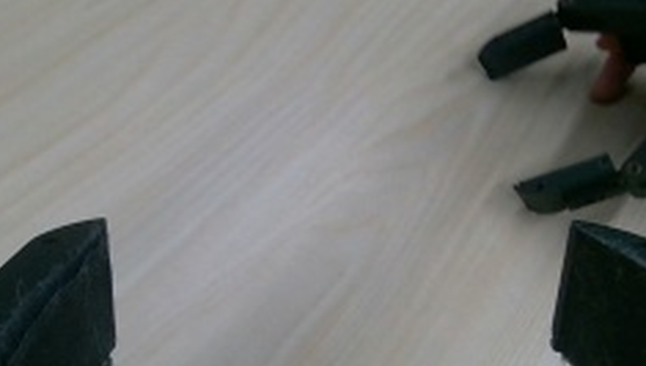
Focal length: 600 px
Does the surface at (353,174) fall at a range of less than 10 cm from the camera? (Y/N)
N.
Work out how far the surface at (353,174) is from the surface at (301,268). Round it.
About 6 cm.
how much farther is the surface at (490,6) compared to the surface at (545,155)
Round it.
About 6 cm.
